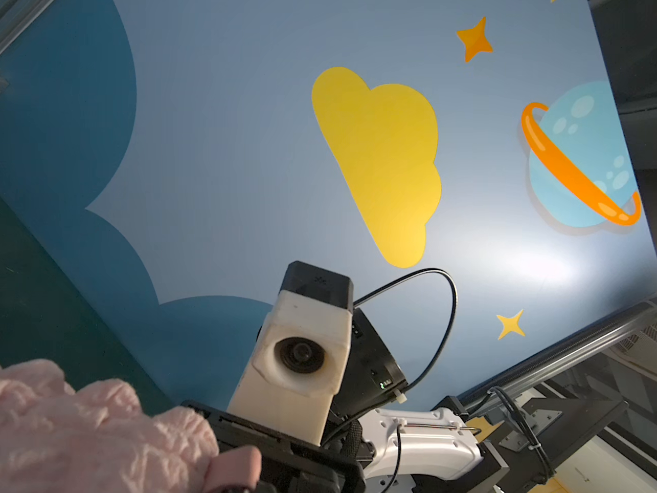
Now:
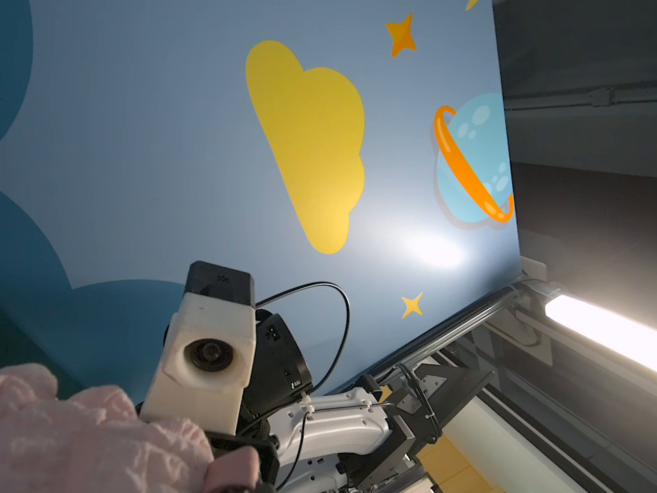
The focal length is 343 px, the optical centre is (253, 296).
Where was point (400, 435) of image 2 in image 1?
[492, 463]
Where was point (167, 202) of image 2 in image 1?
[242, 223]
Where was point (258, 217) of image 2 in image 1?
[328, 233]
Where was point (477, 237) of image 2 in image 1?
[592, 244]
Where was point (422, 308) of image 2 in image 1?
[523, 328]
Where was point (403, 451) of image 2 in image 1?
[494, 482]
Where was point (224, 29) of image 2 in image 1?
[291, 65]
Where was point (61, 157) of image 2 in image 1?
[155, 190]
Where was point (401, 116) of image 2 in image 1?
[480, 120]
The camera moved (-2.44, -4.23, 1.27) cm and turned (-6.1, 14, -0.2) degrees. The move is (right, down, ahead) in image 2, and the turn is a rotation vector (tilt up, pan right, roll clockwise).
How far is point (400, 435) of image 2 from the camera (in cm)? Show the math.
Match in image 1: (492, 463)
Lens distortion: small, but non-square pixels can throw off triangulation
Depth by eye ≈ 44.4 cm
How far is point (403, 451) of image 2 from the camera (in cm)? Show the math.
Match in image 1: (494, 482)
Lens distortion: small, but non-square pixels can throw off triangulation
Depth by eye ≈ 44.7 cm
